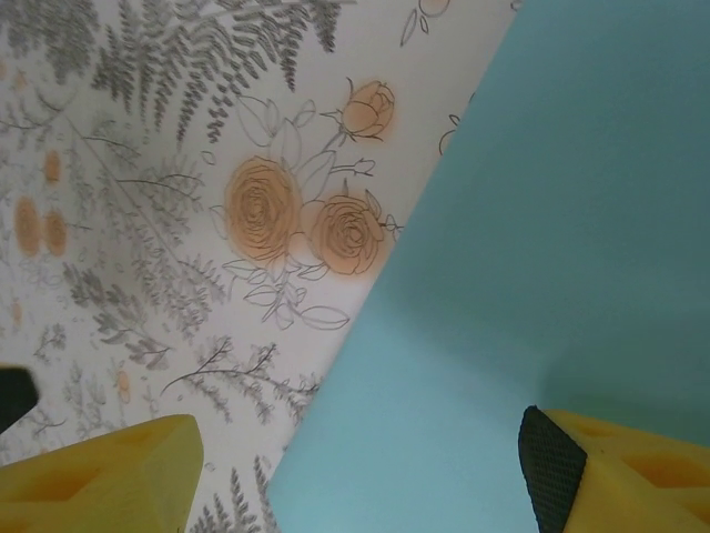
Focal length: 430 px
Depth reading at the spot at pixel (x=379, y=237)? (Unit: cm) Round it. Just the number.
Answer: 14
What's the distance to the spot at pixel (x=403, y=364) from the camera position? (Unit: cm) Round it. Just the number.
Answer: 14
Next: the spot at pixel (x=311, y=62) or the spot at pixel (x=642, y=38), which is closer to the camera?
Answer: spot at pixel (x=642, y=38)
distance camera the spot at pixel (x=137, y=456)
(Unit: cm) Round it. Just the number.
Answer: 7
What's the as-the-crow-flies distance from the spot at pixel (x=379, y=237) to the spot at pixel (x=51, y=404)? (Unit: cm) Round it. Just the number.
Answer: 28
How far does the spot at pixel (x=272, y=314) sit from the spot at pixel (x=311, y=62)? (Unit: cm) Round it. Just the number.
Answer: 9
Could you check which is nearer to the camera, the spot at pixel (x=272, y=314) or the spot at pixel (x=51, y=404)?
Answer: spot at pixel (x=272, y=314)
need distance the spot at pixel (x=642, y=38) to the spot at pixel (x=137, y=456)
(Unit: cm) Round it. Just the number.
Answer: 13
